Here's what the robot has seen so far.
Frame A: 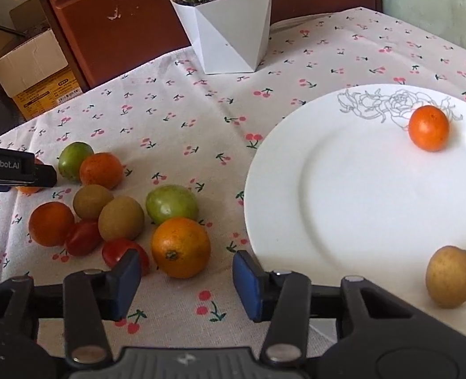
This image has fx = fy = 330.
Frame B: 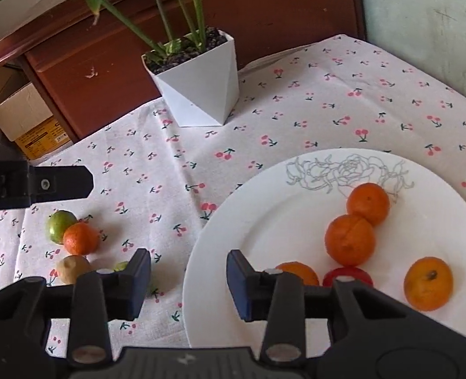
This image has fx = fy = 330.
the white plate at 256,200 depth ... 24.8 centimeters
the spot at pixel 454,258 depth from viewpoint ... 17.4 centimeters
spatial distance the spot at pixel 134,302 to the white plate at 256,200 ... 16.5 centimeters
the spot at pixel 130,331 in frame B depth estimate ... 21.0 centimeters
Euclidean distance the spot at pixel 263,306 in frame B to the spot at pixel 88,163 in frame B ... 33.1 centimeters
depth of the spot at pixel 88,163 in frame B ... 36.6 centimeters
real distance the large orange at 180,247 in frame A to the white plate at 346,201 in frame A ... 9.6 centimeters
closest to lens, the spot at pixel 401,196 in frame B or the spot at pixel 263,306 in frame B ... the spot at pixel 263,306 in frame B
